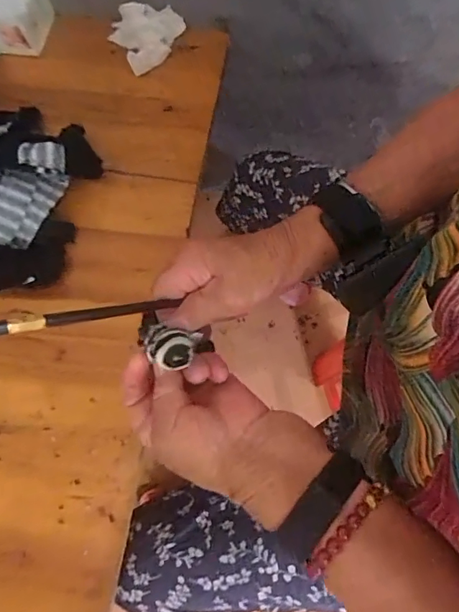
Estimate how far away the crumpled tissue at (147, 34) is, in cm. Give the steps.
Edge pixels: (182, 17), (130, 68)
Physical size ≈ 10.5 cm
Size in pixels = √((182 - 130)² + (68 - 17)²) = 73 px
Focal length ≈ 470 px
Depth = focal length · physical size / size in pixels = 470 · 10.5 / 73 = 67.6 cm
